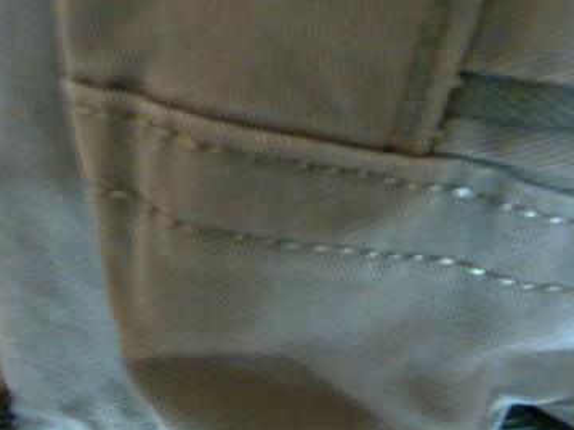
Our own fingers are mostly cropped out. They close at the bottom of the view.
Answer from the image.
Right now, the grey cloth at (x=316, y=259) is 1.4 in from the gripper tips.
